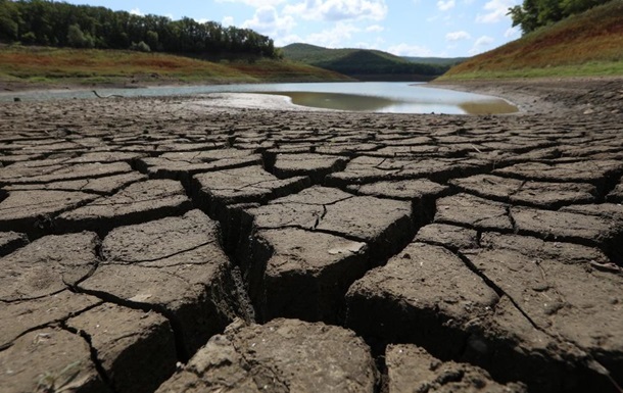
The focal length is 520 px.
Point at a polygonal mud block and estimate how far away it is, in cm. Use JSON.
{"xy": [341, 217], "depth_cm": 83.5}
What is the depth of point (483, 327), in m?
0.704
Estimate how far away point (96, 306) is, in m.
0.730
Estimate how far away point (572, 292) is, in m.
0.728
